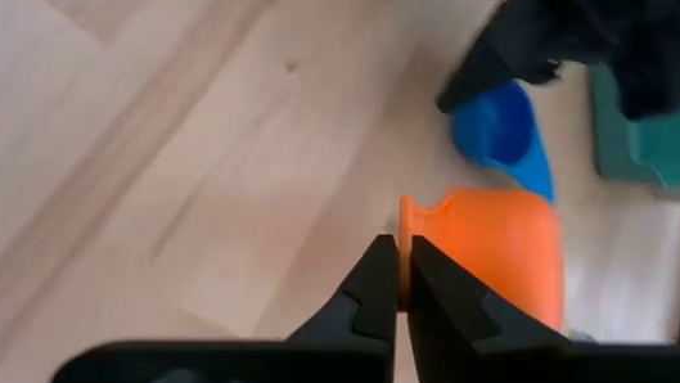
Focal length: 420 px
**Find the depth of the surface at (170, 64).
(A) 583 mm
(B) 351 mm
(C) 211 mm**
(C) 211 mm

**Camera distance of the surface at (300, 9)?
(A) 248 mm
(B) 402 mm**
(A) 248 mm

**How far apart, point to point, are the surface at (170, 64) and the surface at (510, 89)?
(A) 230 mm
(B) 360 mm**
(A) 230 mm

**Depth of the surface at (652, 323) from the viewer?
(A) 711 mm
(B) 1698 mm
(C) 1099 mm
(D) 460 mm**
(D) 460 mm

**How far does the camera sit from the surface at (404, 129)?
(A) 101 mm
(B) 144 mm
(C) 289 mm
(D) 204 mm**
(C) 289 mm

